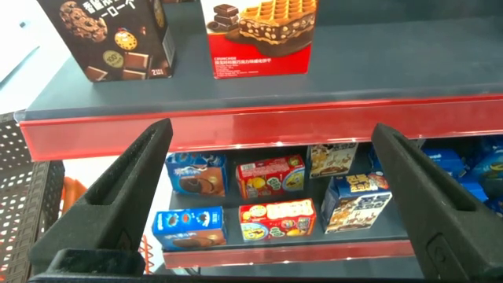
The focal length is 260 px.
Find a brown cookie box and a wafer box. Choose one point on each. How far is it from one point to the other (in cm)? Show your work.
Brown cookie box: pixel (121, 47), depth ≈ 23.4 cm
Wafer box: pixel (259, 30), depth ≈ 23.5 cm
Offset in the image plane ≈ 12.7 cm
Depth offset = 23.5 - 23.4 = 0.1 cm
Distance = √(offset in the image plane² + depth offset²) = √(12.7² + 0.1²) = 12.7 cm
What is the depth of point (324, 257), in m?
0.53
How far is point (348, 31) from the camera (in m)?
0.32
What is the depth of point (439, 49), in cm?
29.2
